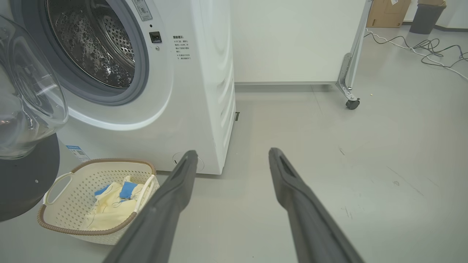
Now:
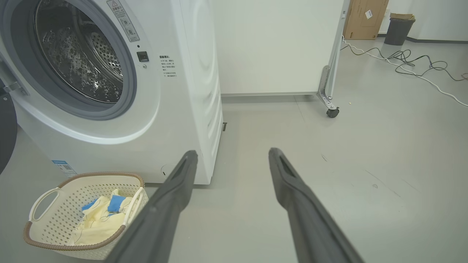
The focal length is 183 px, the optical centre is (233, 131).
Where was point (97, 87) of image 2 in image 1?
[109, 72]
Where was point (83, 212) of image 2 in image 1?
[96, 197]
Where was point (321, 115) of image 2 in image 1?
[340, 106]
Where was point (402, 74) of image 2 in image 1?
[428, 65]
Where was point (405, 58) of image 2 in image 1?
[432, 48]
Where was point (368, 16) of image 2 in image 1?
[393, 1]
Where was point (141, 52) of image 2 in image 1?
[154, 33]
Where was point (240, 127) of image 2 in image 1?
[253, 117]
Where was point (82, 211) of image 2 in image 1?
[95, 196]
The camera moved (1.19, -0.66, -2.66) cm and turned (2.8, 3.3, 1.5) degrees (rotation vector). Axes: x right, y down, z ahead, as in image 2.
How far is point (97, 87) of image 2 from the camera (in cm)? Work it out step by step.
In image 1: (109, 72)
Lens distortion: small
Corrected for the turn = (109, 72) rotated by (-2.8, -3.3, -1.5) degrees = (93, 83)
Parallax in x = 93 - 97 = -4 px, too small to triangulate
Estimated depth ~ 56.6 cm
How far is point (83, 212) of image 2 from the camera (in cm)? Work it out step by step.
In image 1: (96, 197)
Lens distortion: small
Corrected for the turn = (96, 197) rotated by (-2.8, -3.3, -1.5) degrees = (78, 215)
Parallax in x = 78 - 83 = -5 px, too small to triangulate
Estimated depth ~ 57.4 cm
